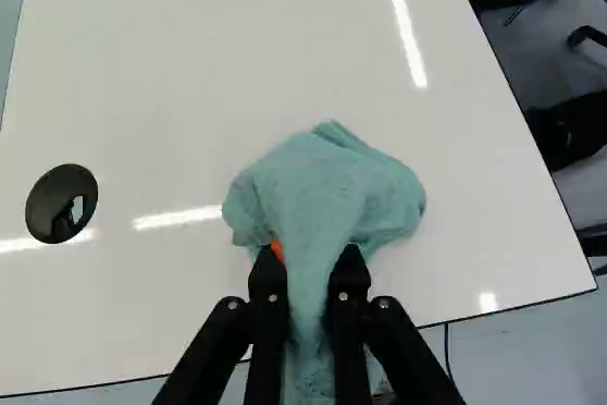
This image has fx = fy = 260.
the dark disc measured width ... 8.7 centimetres.
